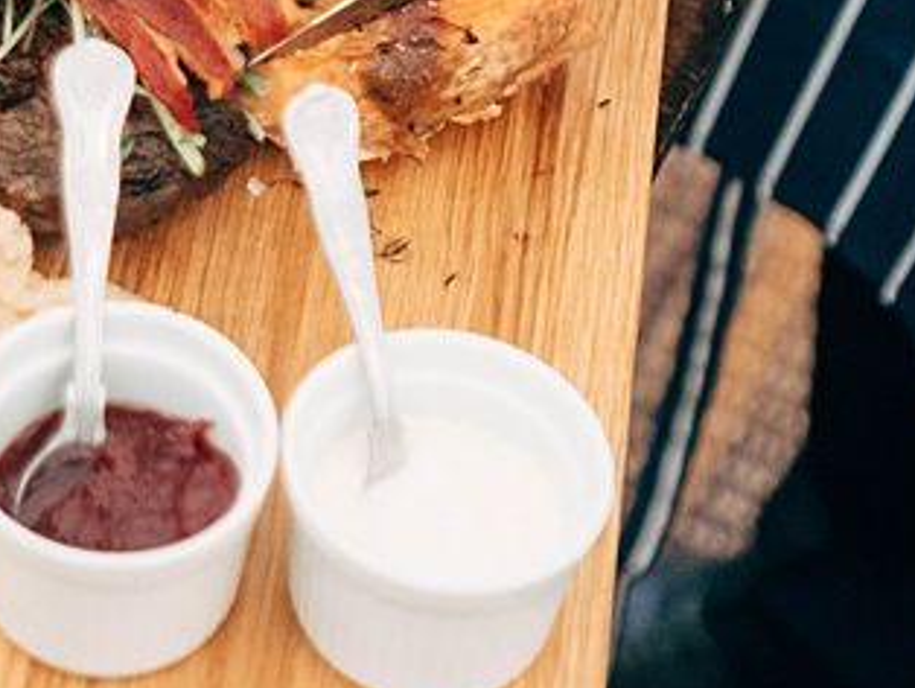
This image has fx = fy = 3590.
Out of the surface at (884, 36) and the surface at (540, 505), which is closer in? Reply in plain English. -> Between the surface at (884, 36) and the surface at (540, 505), the one more in the foreground is the surface at (540, 505).
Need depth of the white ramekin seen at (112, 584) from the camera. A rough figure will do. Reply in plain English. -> The z-distance from the camera to the white ramekin seen at (112, 584) is 85 cm.
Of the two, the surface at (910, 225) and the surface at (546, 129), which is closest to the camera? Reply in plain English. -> Comparing the surface at (910, 225) and the surface at (546, 129), the smaller distance from the camera belongs to the surface at (546, 129).
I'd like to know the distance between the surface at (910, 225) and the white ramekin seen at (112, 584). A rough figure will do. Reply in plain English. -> Taking depth into account, the surface at (910, 225) and the white ramekin seen at (112, 584) are 54 cm apart.
